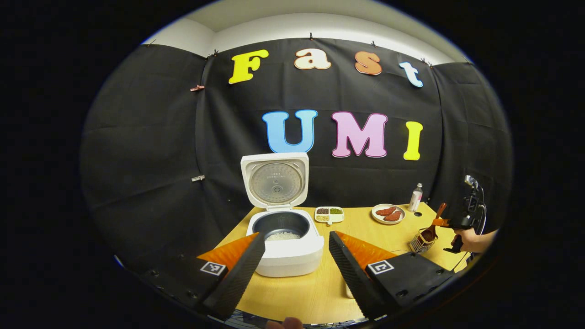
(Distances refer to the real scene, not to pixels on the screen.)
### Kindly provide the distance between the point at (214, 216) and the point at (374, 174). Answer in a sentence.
The estimated distance from the point at (374, 174) to the point at (214, 216) is 120.0 centimeters.

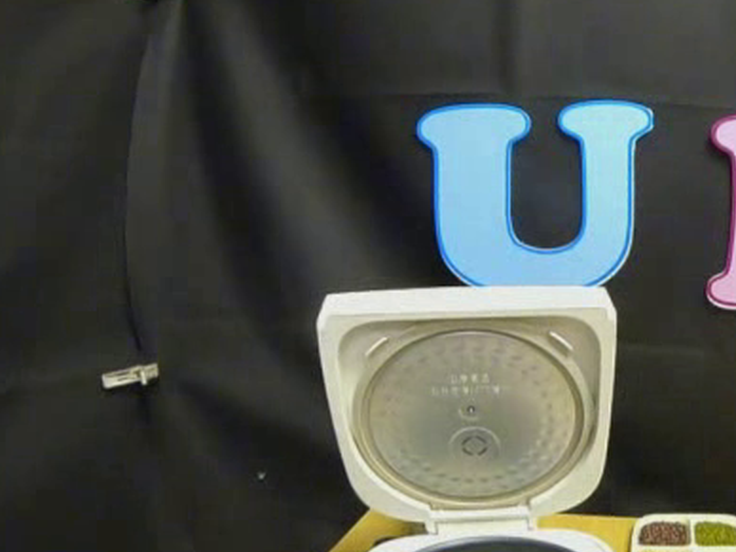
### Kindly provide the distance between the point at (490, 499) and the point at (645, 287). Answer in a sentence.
The estimated distance from the point at (645, 287) to the point at (490, 499) is 42.2 centimeters.

